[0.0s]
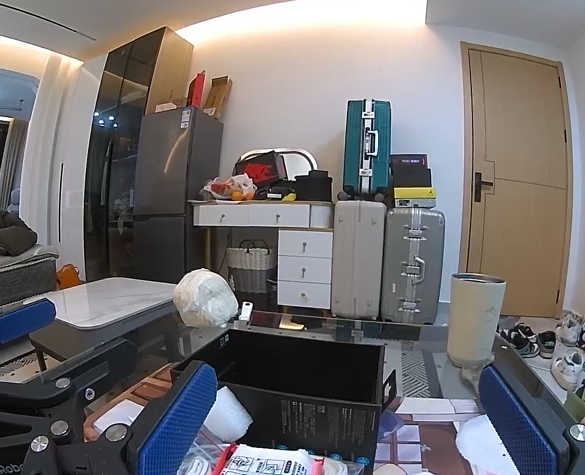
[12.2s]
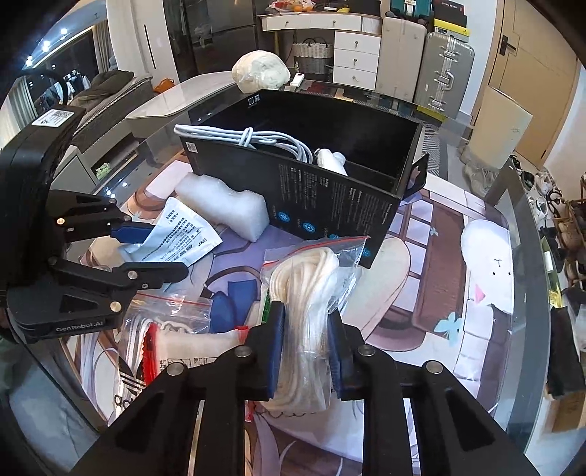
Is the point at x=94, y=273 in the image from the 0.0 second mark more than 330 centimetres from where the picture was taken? nope
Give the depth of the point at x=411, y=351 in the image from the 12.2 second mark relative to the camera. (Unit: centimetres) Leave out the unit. 13
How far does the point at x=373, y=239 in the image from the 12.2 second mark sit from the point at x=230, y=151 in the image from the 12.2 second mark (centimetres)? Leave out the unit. 11
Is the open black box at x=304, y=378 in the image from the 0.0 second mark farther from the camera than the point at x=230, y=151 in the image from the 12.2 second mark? yep
